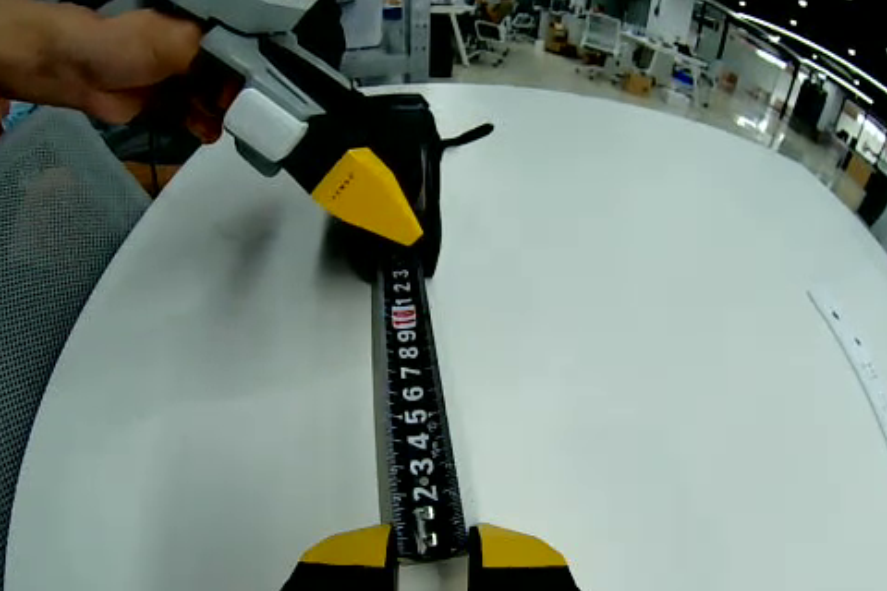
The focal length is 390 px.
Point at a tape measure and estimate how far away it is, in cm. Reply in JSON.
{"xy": [424, 501], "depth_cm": 11.5}
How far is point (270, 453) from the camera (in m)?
0.14
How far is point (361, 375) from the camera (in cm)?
16.9
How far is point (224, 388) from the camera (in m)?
0.16
